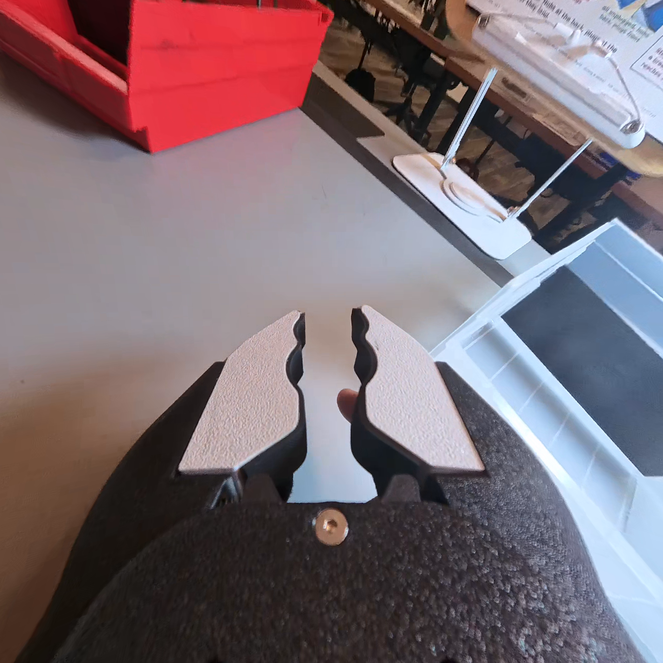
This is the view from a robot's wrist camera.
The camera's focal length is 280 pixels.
**Question:** Report the depth value at the spot at pixel 309,343. Use cm.
**Answer:** approx. 21.1 cm

**Question:** Report the depth value at the spot at pixel 16,105. Use cm.
**Answer:** approx. 23.2 cm

**Question:** Report the depth value at the spot at pixel 357,209. Use cm.
**Answer:** approx. 32.9 cm

**Question:** Report the depth value at the spot at pixel 589,53. Use cm.
**Answer:** approx. 27.6 cm

**Question:** Report the depth value at the spot at pixel 61,298. Use cm.
**Answer:** approx. 16.7 cm

